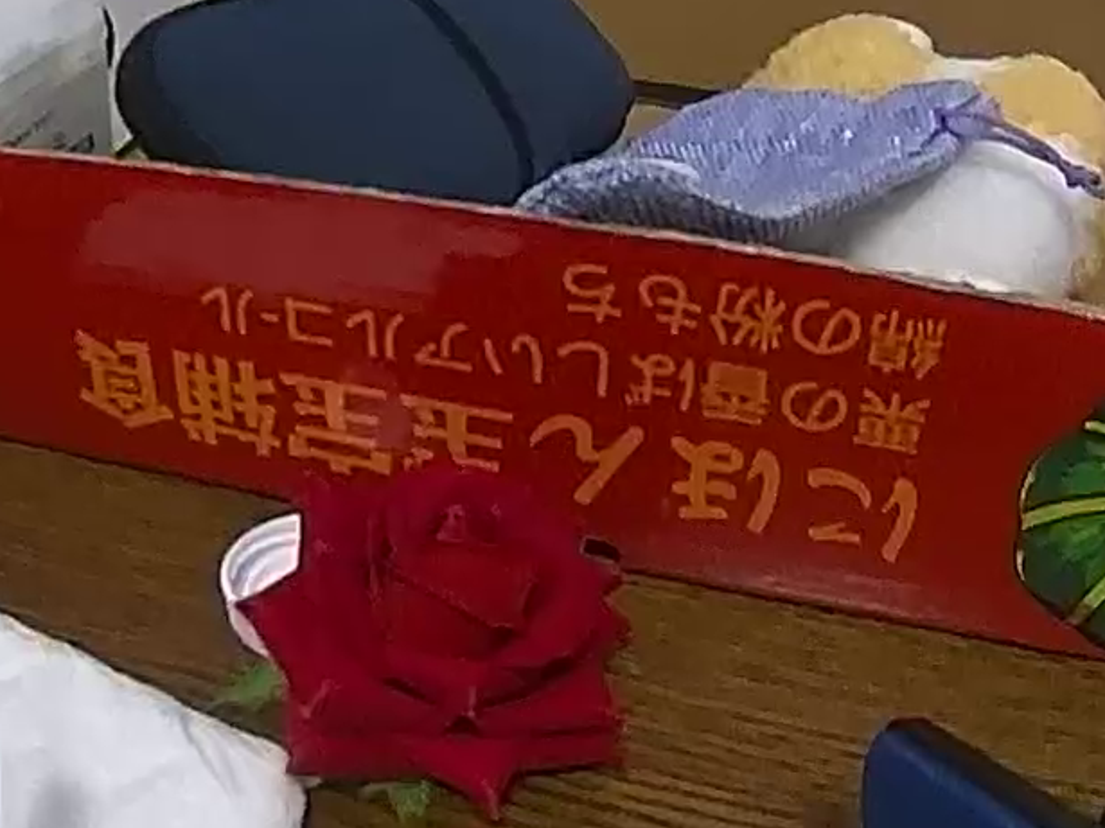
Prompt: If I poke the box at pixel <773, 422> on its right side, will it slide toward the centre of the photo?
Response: yes

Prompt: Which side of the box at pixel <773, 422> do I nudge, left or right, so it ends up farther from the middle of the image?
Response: left

